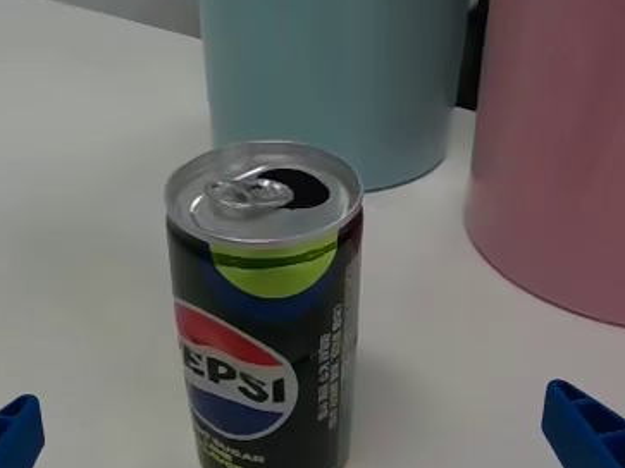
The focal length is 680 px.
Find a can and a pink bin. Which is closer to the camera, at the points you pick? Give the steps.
Can: at (266, 267), depth ≈ 16.1 cm
Pink bin: at (593, 145), depth ≈ 25.1 cm
Compare the depths: 16.1 < 25.1
Closer to the camera: can
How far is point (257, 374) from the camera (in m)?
0.18
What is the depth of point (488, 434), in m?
0.23
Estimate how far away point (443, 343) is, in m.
0.27
